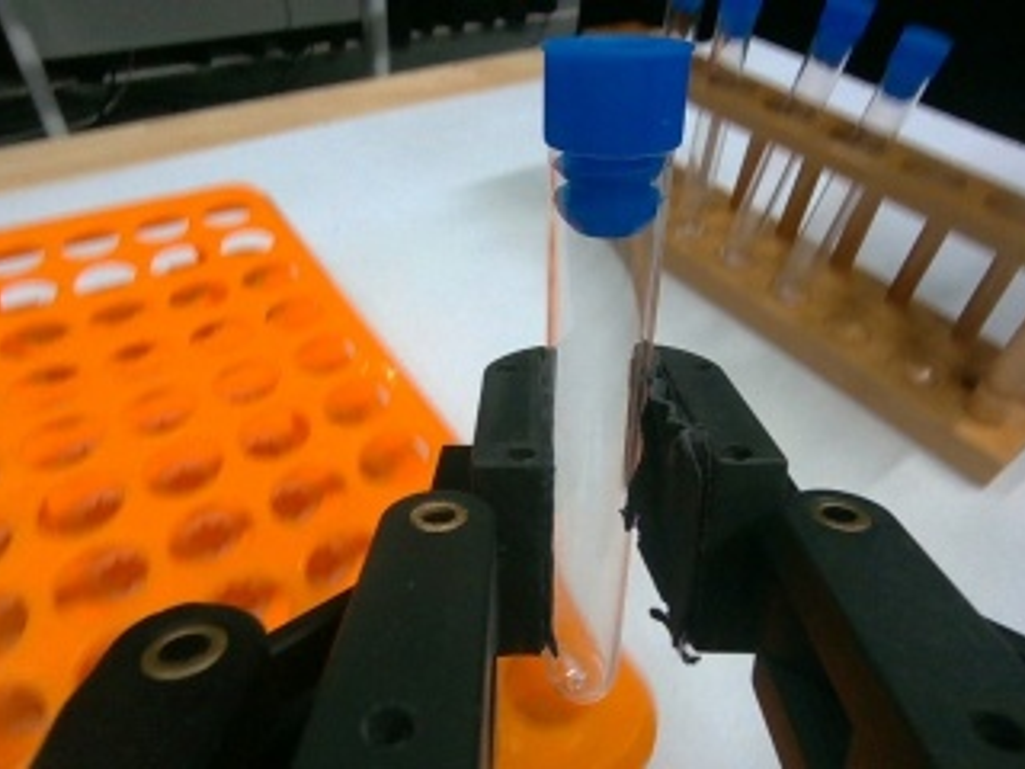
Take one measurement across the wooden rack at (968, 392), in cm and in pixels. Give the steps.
Physical size ≈ 8.9 cm
Edges: (843, 386), (942, 160)
Size in pixels = √((942 − 843)² + (386 − 160)²) = 247 px
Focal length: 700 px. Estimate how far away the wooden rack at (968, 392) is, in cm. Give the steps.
Distance = focal length × physical size ÷ size in pixels = 700 × 8.9 ÷ 247 = 25.2 cm
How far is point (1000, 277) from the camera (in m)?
0.27
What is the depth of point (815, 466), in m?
0.25
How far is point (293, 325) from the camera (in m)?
0.21
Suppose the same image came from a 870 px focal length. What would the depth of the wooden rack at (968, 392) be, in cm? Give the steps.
Distance = focal length × physical size ÷ size in pixels = 870 × 8.9 ÷ 247 = 31.3 cm
